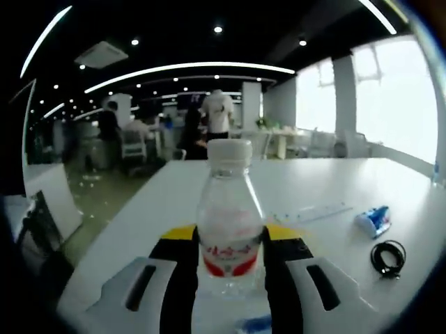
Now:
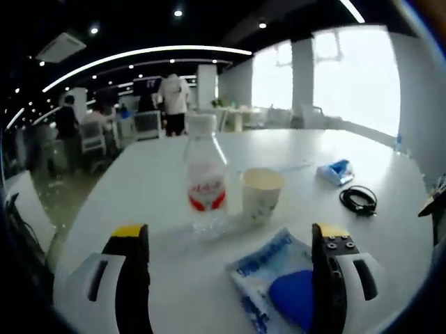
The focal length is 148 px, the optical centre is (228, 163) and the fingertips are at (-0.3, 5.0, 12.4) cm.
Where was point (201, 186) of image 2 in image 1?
[219, 249]
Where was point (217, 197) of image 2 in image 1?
[242, 262]
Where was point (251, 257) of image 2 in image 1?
[260, 320]
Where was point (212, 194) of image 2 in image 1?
[235, 260]
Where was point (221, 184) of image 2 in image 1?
[251, 248]
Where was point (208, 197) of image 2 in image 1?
[230, 262]
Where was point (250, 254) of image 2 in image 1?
[260, 317]
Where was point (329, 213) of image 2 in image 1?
[356, 274]
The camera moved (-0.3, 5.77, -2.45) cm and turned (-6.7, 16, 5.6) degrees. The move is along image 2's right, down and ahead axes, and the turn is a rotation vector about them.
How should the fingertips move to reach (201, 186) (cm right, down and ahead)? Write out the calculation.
In image 1: (219, 249)
Lens distortion: too large to triangulate
Depth ≈ 15.9 cm
Right of the camera ≈ -3.0 cm
Down from the camera ≈ 2.6 cm
From the fingertips = (right, down, depth) − fingertips = (-3.0, 2.6, 15.9) − (-0.3, 5.0, 12.4) = (-2.7, -2.4, 3.5) cm
Between the fingers? no
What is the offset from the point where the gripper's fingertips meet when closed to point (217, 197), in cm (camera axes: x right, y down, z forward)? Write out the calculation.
In image 1: (242, 262)
Lens distortion: too large to triangulate
Depth ≈ 17.1 cm
Right of the camera = (x − centre x) × depth ÷ focal length = (217 − 228) × 17.1 ÷ 148 = -1.3 cm
Down from the camera = (y − centre y) × depth ÷ focal length = (197 − 163) × 17.1 ÷ 148 = 3.9 cm
From the fingertips = (right, down, depth) − fingertips = (-1.3, 3.9, 17.1) − (-0.3, 5.0, 12.4) = (-1.0, -1.1, 4.7) cm
Between the fingers? no
